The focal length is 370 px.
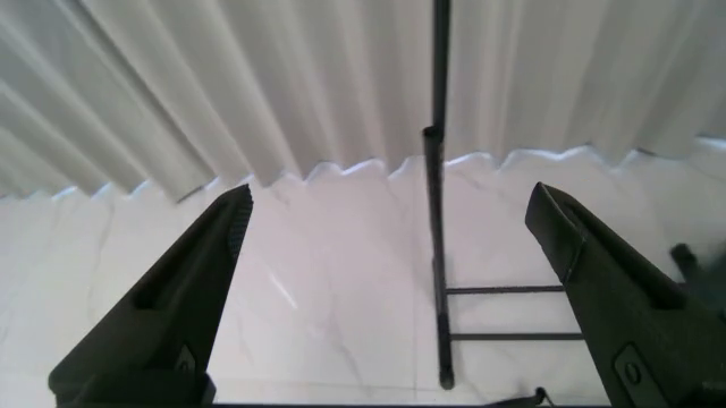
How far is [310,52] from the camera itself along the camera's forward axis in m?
1.150

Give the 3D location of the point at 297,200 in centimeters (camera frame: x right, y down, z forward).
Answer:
(-25.3, -2.4, 150.4)

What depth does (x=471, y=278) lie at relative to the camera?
1.184m

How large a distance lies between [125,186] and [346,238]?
3.497 ft

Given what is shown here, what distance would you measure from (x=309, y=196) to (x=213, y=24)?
0.694m

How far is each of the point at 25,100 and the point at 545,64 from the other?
5.768 ft

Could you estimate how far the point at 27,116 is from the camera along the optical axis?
1.377 meters

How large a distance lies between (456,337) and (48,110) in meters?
1.614

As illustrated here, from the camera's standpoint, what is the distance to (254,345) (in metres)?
1.173

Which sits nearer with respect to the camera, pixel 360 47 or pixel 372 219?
pixel 360 47

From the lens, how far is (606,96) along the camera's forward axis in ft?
3.913

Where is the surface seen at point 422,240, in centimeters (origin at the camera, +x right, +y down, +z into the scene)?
(21.7, 12.2, 129.4)

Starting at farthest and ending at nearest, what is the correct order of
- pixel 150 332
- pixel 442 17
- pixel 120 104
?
pixel 120 104, pixel 442 17, pixel 150 332

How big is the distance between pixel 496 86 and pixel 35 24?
4.517ft

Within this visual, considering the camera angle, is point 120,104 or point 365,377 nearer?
point 365,377

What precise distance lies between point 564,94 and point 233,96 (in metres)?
1.103

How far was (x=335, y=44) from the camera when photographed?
3.742 feet

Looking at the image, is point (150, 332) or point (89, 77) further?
point (89, 77)

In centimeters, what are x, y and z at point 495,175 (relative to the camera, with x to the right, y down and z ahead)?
(51.7, -11.9, 141.5)

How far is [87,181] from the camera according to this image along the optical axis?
1.671 metres

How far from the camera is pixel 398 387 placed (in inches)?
40.55

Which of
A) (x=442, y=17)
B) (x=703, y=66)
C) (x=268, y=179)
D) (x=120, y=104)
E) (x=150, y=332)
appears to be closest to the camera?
(x=150, y=332)

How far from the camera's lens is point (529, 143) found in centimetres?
140.3
